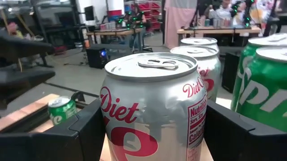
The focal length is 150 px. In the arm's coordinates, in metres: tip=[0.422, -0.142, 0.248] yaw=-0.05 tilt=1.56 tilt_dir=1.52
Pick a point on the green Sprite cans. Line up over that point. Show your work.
Green Sprite cans: at (264, 85)
Where the gripper would land: (156, 104)
Error right in the image ≈ 0.104 m
Error up in the image ≈ 0.029 m
Image right, in the arm's axes = (cos(yaw), sin(yaw)) = (cos(-0.05), sin(-0.05)) = (0.999, -0.050)
Image up, in the arm's axes = (-sin(yaw), cos(yaw)) = (0.050, 0.999)
Move = error right * image right + error up * image up = 0.104 * (0.999, -0.050) + 0.029 * (0.050, 0.999) = (0.105, 0.024) m
New position = tip + move = (0.422, -0.142) + (0.105, 0.024) = (0.527, -0.118) m
Length of the move = sqrt(0.105^2 + 0.024^2) = 0.108 m
Lined up already (within 0.02 m)? 0.108 >= 0.02, so no
